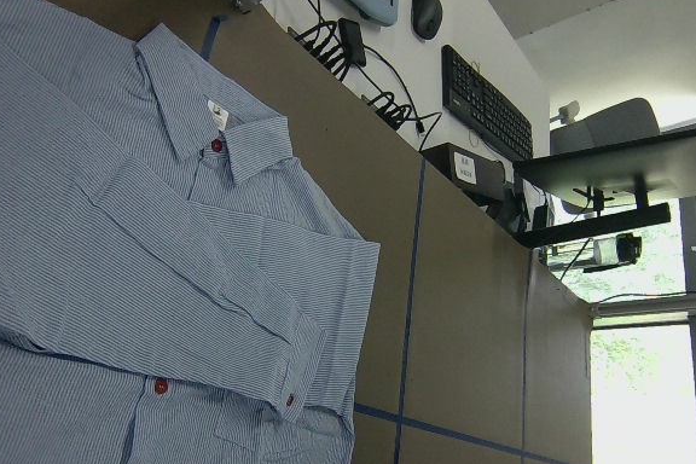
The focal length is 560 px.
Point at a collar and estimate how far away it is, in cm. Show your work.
Pixel: (185, 80)
Endpoints: (146, 73), (268, 166)
Size in pixels = √((268 − 146)² + (166 − 73)²) = 153 px
Real size ≈ 15.2 cm
Distance = focal length × real size / size in pixels = 560 × 15.2 / 153 = 55.6 cm
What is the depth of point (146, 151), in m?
0.503
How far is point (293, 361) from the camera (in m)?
0.589
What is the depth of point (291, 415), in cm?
57.8
